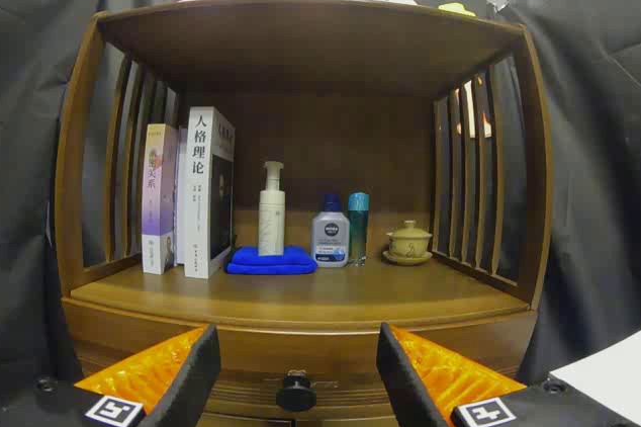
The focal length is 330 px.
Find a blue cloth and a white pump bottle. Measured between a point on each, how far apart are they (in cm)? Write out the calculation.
Blue cloth: pixel (293, 263), depth ≈ 49.3 cm
White pump bottle: pixel (271, 197), depth ≈ 55.2 cm
Offset across the image ≈ 12.1 cm
Depth offset = 55.2 − 49.3 = 5.9 cm
Straight-line distance = √(offset across the image² + depth offset²) = √(12.1² + 5.9²) = 13.5 cm
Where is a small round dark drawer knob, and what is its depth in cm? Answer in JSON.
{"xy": [297, 397], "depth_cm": 24.6}
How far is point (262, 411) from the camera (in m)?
0.28
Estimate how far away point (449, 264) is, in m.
0.54
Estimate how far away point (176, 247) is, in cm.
49.0
